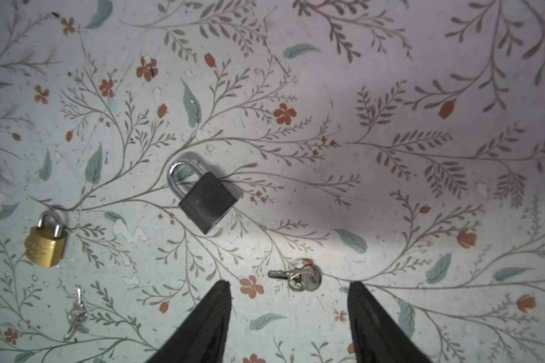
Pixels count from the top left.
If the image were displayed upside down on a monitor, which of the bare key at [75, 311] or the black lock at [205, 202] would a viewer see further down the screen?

The black lock.

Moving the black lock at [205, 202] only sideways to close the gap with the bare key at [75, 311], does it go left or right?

Left.

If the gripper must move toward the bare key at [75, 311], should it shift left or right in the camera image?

Left.

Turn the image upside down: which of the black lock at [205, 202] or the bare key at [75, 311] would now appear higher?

The bare key.

